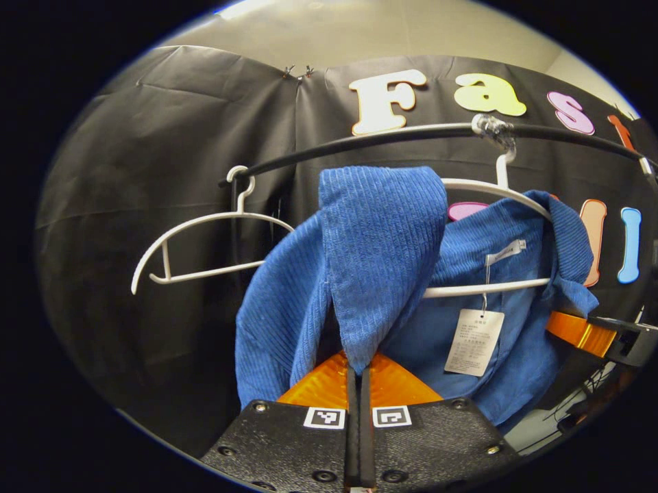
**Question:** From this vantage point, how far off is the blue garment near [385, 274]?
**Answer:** 9.9 cm

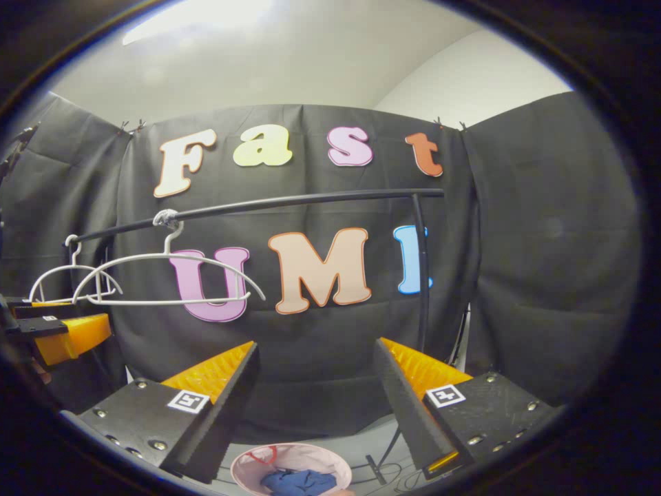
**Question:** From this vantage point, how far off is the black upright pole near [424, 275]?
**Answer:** 35.4 cm

